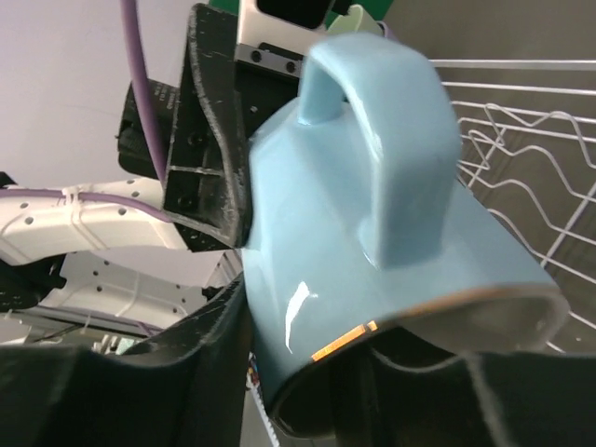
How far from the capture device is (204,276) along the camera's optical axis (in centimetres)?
89.5

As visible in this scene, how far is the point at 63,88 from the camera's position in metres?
0.638

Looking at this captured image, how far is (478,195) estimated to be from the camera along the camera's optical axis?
41.0 centimetres

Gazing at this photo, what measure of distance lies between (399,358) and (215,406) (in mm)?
38

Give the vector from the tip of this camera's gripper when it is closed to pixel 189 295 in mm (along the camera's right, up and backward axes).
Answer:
(-150, -78, -369)

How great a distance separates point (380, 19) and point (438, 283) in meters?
0.750

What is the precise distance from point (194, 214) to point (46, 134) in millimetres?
659

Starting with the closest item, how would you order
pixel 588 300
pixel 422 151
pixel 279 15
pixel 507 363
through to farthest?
pixel 507 363
pixel 422 151
pixel 279 15
pixel 588 300

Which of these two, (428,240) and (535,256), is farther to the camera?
(535,256)

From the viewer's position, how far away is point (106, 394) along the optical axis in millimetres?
38

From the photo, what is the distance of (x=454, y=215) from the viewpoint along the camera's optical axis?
0.091 metres

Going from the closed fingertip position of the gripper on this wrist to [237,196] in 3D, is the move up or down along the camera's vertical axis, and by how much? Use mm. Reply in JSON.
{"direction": "up", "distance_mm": 30}

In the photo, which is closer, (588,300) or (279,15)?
(279,15)

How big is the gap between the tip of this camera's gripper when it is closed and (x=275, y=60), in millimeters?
118

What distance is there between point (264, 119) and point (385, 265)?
0.142 meters

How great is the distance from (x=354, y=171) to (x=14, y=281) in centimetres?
39.7

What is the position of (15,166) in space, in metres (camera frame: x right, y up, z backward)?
(-0.516, 0.110, -0.658)

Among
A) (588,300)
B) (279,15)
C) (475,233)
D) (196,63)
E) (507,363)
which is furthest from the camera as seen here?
(588,300)

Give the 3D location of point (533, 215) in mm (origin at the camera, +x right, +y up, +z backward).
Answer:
(231, 11, -355)

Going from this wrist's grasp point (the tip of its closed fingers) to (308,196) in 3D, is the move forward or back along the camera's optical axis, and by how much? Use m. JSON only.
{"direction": "back", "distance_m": 0.049}

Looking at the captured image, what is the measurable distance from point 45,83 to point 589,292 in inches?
32.03

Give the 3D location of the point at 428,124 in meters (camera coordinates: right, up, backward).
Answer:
(0.023, 0.018, -0.063)

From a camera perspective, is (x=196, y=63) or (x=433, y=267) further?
(x=196, y=63)

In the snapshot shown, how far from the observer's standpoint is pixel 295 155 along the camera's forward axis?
0.110 meters

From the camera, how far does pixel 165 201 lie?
0.564 feet

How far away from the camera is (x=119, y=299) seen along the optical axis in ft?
1.451

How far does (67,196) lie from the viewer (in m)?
0.332
